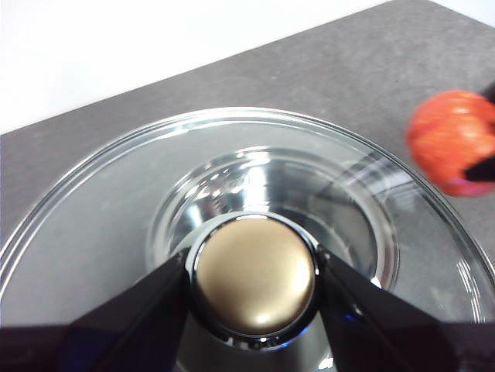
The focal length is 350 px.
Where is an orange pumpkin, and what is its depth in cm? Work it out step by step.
Pixel: (451, 132)
Edges: (450, 91), (450, 194)
Size in the image = 194 - 91 = 103 px
Actual size ~ 8.0 cm
Depth = focal length * actual size / size in the image = 350 * 8.0 / 103 = 27.2 cm
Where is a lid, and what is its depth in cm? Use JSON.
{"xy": [124, 209], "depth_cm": 19.0}
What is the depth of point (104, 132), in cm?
67.1
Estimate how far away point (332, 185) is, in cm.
20.2
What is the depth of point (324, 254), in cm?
12.0
